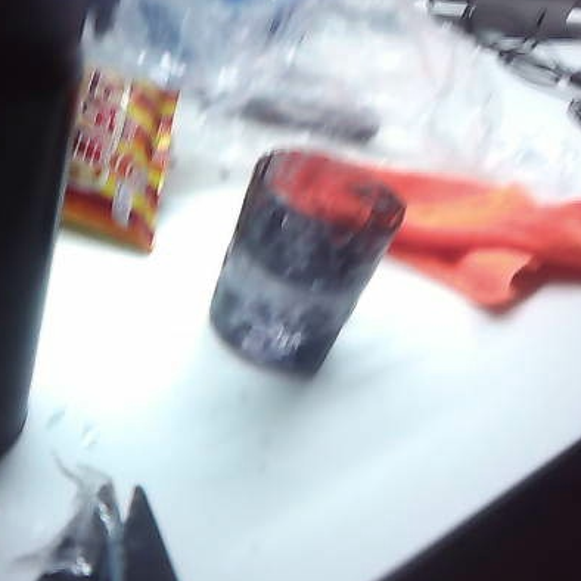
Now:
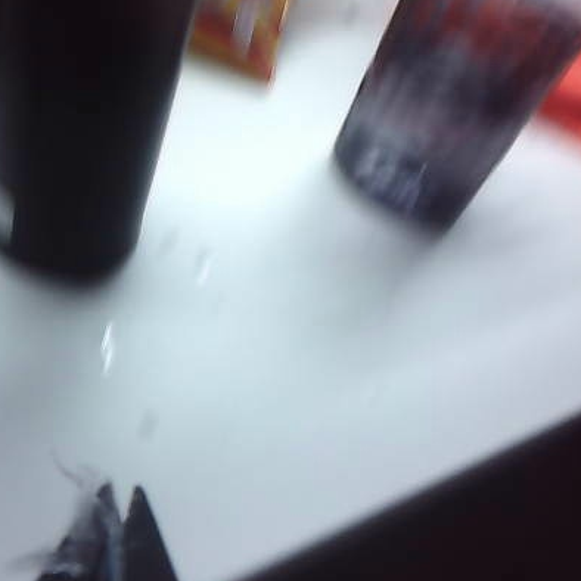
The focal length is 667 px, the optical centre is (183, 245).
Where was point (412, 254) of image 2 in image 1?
[287, 401]
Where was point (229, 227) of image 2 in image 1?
[116, 397]
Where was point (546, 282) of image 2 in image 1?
[408, 413]
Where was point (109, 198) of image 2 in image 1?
out of view
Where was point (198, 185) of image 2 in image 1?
[86, 358]
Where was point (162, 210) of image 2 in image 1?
[52, 387]
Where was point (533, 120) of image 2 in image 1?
[388, 258]
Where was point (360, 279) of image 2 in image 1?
[241, 433]
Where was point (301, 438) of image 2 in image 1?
out of view
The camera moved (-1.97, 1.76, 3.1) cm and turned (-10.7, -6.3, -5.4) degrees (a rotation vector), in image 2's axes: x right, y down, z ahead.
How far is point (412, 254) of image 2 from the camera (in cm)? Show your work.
In image 1: (287, 401)
Lens distortion: small
Without the rotation = (287, 401) rotated by (10.7, 6.3, 5.4) degrees = (351, 288)
Parallax in x = 351 − 412 = -61 px
Pixels from centre = 351 − 183 = 168 px
Depth = (focal length × move right − pixels from centre × move ahead) / parallax = (667 × (-1.97) − 168 × 3.1) / (-61) = (-1313.99 − 520.8) / (-61) = -1834.79 / (-61) = 30.1 cm
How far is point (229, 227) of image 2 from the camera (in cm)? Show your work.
In image 1: (116, 397)
Lens distortion: small
Without the rotation = (116, 397) rotated by (10.7, 6.3, 5.4) degrees = (183, 266)
Parallax in x = 183 − 229 = -46 px
Pixels from centre = 183 − 183 = 0 px
Depth = (focal length × move right − pixels from centre × move ahead) / parallax = (667 × (-1.97) − 0 × 3.1) / (-46) = (-1313.99 − 0) / (-46) = -1313.99 / (-46) = 28.6 cm
